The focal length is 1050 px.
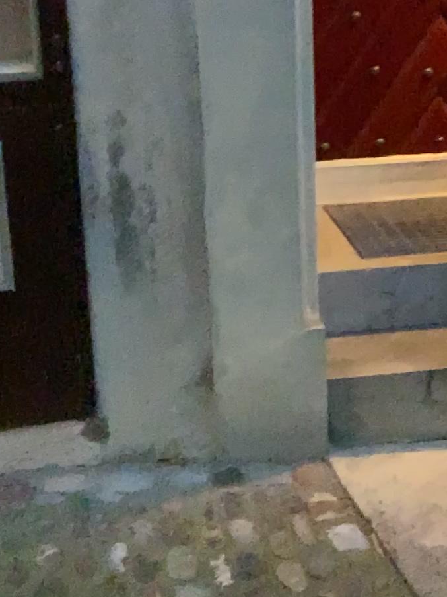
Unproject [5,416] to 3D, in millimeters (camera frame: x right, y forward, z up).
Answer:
(-494, 2455, -264)

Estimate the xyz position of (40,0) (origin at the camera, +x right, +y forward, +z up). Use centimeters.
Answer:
(-39, 215, 62)

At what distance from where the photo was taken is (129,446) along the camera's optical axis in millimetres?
2547

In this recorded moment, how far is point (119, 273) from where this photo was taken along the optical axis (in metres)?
2.39

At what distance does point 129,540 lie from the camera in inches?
89.4

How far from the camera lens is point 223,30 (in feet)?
7.30

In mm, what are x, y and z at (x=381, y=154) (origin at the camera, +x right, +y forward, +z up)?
(515, 3364, 465)

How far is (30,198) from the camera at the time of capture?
7.50 feet

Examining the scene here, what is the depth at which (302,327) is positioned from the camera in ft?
8.23

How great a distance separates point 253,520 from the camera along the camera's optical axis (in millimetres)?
2343

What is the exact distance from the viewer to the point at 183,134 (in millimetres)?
2297

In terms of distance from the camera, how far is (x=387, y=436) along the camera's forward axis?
2640mm
